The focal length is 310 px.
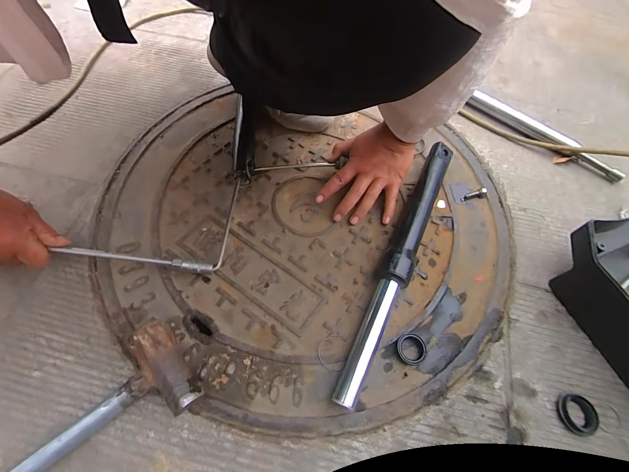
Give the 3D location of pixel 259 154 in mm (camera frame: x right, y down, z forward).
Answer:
(-92, -135, 511)

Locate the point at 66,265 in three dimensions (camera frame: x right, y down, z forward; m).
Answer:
(-0.323, 0.039, 0.398)

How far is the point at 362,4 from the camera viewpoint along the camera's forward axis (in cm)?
27.2

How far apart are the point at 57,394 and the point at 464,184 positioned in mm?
610

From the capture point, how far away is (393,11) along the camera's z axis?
252mm

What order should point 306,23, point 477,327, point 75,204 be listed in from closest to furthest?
point 306,23 → point 477,327 → point 75,204

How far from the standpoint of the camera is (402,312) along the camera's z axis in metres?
0.40

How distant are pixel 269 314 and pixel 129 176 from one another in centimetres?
31.3

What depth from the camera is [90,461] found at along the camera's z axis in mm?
306

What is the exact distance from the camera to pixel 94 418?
301mm

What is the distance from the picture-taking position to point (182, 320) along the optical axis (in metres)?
0.38

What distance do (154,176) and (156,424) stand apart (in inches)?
13.43

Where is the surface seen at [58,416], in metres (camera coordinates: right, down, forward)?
(-0.269, 0.190, 0.322)

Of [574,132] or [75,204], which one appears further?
[574,132]

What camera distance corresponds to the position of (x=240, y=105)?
1.674 ft

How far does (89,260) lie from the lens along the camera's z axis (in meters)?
0.40

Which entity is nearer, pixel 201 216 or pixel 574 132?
pixel 201 216

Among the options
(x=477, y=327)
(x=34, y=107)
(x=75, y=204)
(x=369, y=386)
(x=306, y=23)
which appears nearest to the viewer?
(x=306, y=23)

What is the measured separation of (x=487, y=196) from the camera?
49.3 centimetres

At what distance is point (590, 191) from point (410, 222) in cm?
35.0

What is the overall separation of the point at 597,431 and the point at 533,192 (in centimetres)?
33.0

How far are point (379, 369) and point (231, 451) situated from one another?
0.18m

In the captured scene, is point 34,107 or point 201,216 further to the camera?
point 34,107
